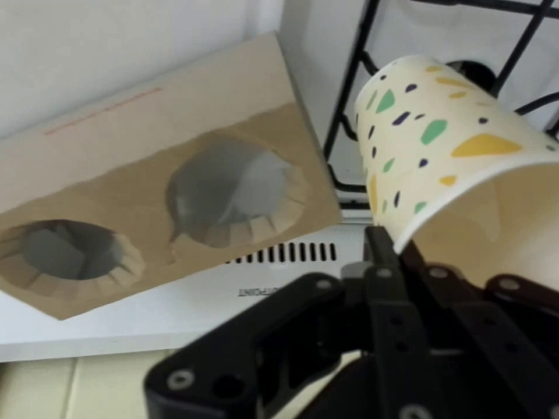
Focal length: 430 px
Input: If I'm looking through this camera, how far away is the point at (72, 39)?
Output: 249 mm
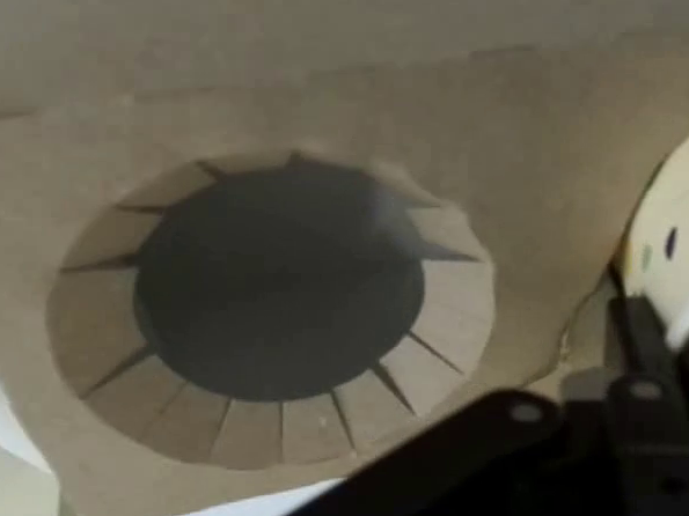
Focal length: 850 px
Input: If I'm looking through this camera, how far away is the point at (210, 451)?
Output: 190 mm
